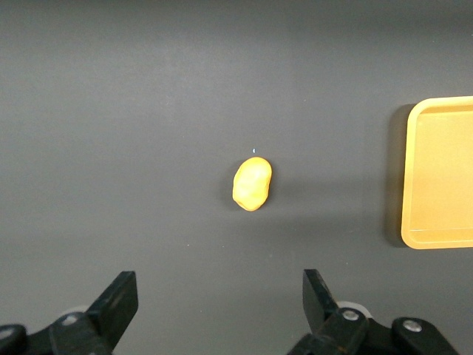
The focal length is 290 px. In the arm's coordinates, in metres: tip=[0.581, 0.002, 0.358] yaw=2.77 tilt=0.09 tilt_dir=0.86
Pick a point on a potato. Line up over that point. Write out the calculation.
Potato: at (252, 184)
Going straight down, the gripper lands at: (238, 185)
Error right in the picture ≈ 0.024 m
Error up in the picture ≈ 0.001 m
Picture right, in the arm's axes = (cos(yaw), sin(yaw)) = (cos(2.77), sin(2.77)) = (-0.932, 0.363)
Picture up, in the arm's axes = (-sin(yaw), cos(yaw)) = (-0.363, -0.932)
Move = error right × picture right + error up × picture up = 0.024 × (-0.932, 0.363) + 0.001 × (-0.363, -0.932) = (-0.023, 0.008) m
New position = tip + move = (0.581, 0.002) + (-0.023, 0.008) = (0.558, 0.010) m
Distance to move = √((-0.023)² + 0.008²) = 0.024 m
Lined up before moving (within 0.02 m)? 0.024 ≥ 0.02, so no
